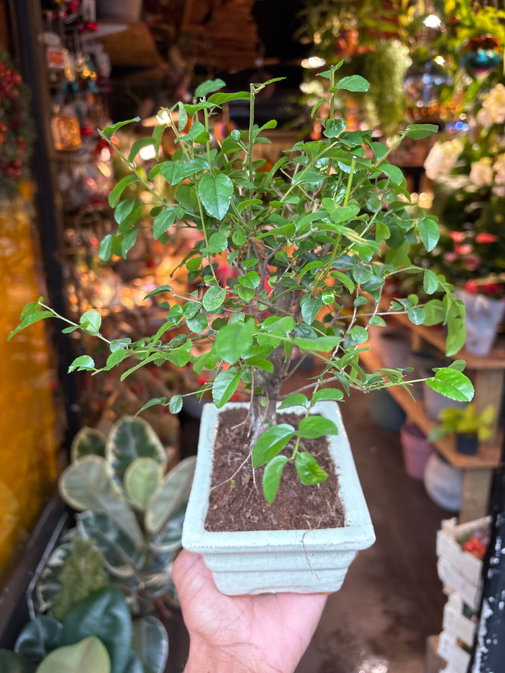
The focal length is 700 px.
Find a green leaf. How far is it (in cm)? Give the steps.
Position in the image: (98, 494)
Endpoints: (69, 466), (143, 540)
Apparent size = √((143 − 69)² + (540 − 466)²) = 105 px
Real size ≈ 15.0 cm
Depth = focal length × real size ÷ apparent size = 700 × 15.0 ÷ 105 = 100.0 cm
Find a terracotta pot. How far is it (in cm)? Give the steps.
Position in the image: (415, 450)
Endpoints: (411, 422), (419, 479)
Apparent size = √((419 − 411)² + (479 − 422)²) = 58 px
Real size ≈ 11.6 cm
Depth = focal length × real size ÷ apparent size = 700 × 11.6 ÷ 58 = 140.0 cm
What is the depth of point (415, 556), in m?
1.178
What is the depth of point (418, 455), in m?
1.409
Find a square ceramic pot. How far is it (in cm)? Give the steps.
Position in the image: (278, 546)
Endpoints: (182, 529), (372, 528)
Apparent size = √((372 − 182)² + (529 − 528)²) = 190 px
Real size ≈ 13.4 cm
Depth = focal length × real size ÷ apparent size = 700 × 13.4 ÷ 190 = 49.4 cm
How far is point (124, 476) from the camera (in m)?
1.028
